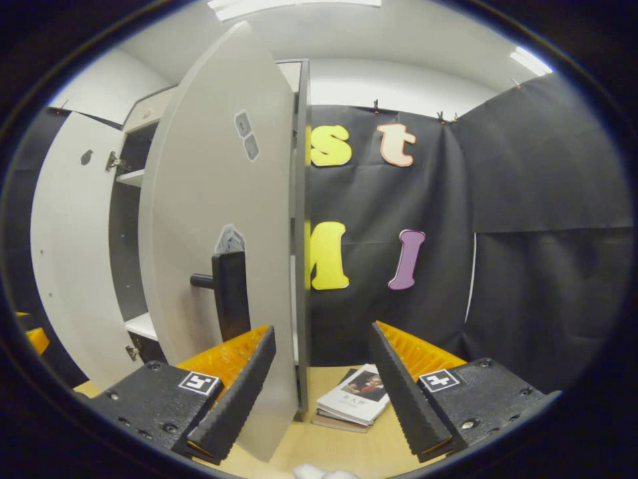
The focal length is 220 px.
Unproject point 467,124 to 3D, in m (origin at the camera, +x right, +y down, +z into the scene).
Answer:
(0.724, -0.640, 0.691)

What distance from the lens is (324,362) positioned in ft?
2.907

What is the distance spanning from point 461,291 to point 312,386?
2.665 ft

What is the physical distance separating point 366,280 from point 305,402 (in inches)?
24.55

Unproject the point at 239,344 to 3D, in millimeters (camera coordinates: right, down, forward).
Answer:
(-48, 72, 108)

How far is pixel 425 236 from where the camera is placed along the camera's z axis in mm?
862

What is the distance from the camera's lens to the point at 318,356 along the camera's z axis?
0.883 meters

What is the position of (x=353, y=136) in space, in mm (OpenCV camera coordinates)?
(169, -563, 904)

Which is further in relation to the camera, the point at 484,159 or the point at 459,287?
the point at 459,287

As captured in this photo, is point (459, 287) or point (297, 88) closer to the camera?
point (297, 88)

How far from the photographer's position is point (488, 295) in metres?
0.692

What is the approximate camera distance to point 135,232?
0.441 m

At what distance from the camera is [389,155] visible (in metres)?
0.882

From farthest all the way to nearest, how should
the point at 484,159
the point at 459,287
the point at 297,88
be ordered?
the point at 459,287 → the point at 484,159 → the point at 297,88

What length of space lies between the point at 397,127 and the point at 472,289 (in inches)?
37.89

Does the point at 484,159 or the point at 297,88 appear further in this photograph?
the point at 484,159

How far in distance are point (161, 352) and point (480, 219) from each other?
1.410 meters

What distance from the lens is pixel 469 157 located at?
75.5 cm

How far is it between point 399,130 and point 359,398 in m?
1.242

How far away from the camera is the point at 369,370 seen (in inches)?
23.25

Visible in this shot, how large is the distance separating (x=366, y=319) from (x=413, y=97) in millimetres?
1357

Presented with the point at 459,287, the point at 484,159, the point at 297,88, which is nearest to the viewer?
the point at 297,88

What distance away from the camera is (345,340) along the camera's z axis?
2.935 feet
